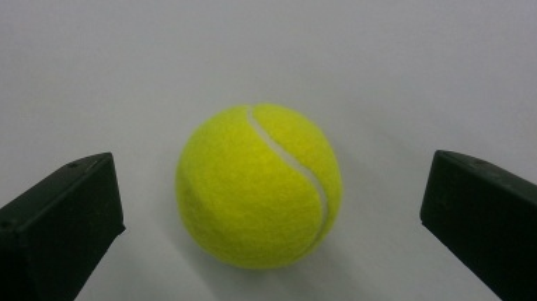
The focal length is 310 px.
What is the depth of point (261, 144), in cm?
10.1
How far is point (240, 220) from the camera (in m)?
0.098
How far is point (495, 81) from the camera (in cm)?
18.8
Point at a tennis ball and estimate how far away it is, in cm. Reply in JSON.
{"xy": [258, 185], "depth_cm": 9.7}
